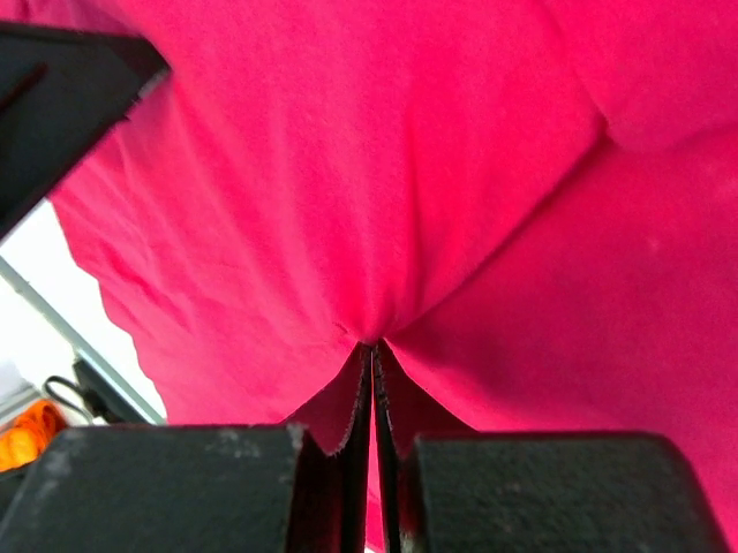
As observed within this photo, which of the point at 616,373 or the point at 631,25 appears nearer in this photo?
the point at 631,25

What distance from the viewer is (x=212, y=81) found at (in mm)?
146

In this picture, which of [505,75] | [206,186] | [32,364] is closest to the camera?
[505,75]

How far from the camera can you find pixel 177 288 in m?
0.226

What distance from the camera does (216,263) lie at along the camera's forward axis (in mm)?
197

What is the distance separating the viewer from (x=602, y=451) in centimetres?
3.3

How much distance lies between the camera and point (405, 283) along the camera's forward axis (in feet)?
0.436

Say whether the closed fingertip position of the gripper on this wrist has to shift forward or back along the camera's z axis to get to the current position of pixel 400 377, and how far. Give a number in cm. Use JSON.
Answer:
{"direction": "back", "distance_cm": 4.0}

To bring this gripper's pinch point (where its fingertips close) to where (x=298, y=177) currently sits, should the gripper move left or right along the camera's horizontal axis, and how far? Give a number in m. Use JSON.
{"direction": "left", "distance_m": 0.024}

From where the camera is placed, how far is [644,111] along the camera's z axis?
8.4cm

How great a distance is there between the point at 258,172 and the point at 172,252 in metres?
0.083

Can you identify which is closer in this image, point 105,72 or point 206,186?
point 105,72

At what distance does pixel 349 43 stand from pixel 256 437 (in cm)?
10.5

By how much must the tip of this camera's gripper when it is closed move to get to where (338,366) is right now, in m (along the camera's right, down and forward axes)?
(-0.015, 0.016, 0.035)

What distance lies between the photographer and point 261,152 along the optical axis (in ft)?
0.491

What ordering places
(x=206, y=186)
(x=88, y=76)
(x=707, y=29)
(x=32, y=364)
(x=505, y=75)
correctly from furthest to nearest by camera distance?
(x=32, y=364) > (x=206, y=186) > (x=88, y=76) > (x=505, y=75) > (x=707, y=29)

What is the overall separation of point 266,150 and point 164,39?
5.2 centimetres

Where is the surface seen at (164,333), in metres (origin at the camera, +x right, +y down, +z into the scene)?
(-0.131, 0.030, 0.276)

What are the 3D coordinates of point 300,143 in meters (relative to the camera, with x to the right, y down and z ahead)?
(-0.024, -0.043, 0.138)

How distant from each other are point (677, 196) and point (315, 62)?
9.3 cm

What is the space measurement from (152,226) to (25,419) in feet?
1.973

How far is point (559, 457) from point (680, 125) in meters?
0.078

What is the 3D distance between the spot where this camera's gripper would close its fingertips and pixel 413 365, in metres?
0.017

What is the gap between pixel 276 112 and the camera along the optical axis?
0.451 feet

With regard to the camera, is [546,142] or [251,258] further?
[251,258]

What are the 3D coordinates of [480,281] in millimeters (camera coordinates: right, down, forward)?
(28, -1, 125)

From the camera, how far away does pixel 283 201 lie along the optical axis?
0.152 meters
